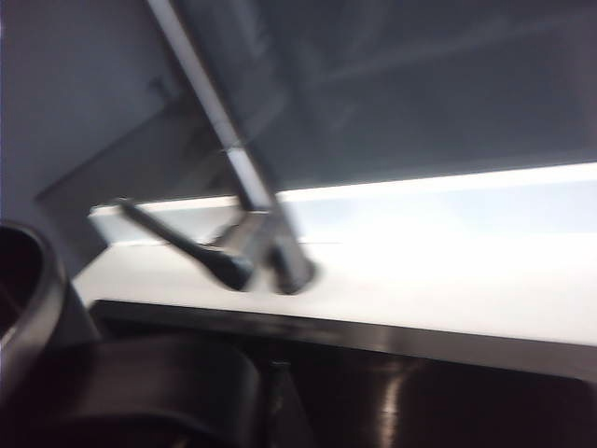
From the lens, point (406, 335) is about 0.31 m away.
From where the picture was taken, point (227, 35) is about 0.36 m away.
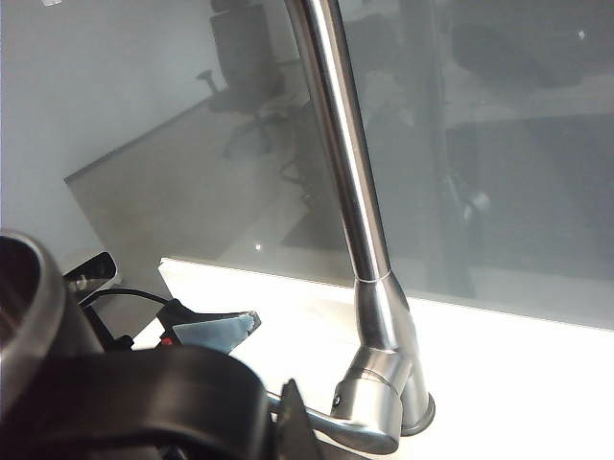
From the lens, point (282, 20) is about 0.30 m away.
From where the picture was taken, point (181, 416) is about 0.07 m away.
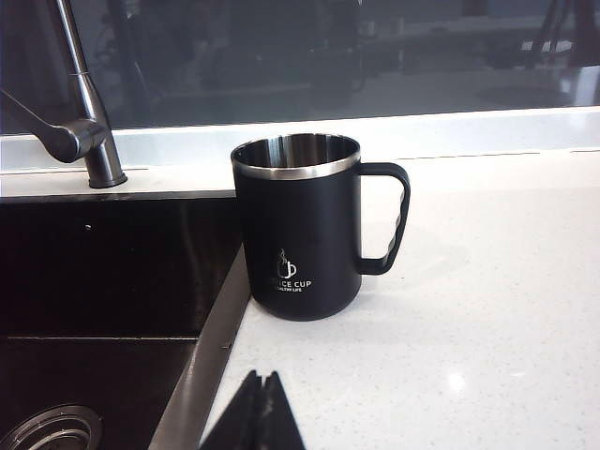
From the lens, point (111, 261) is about 0.52 m away.
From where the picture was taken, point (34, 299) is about 0.56 m away.
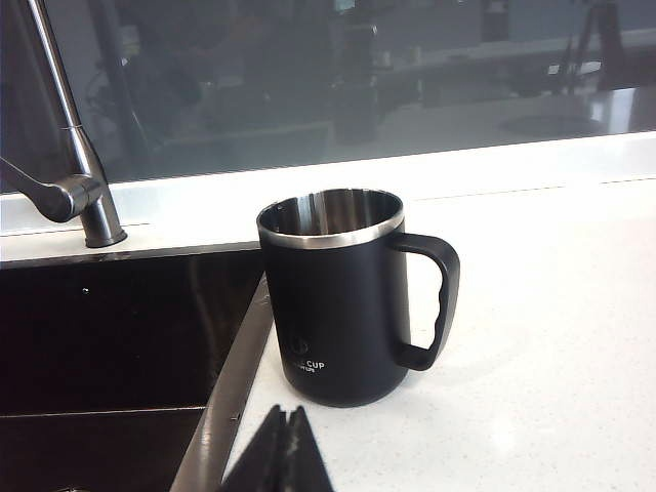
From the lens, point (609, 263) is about 0.40 m away.
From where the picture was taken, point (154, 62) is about 0.58 m away.
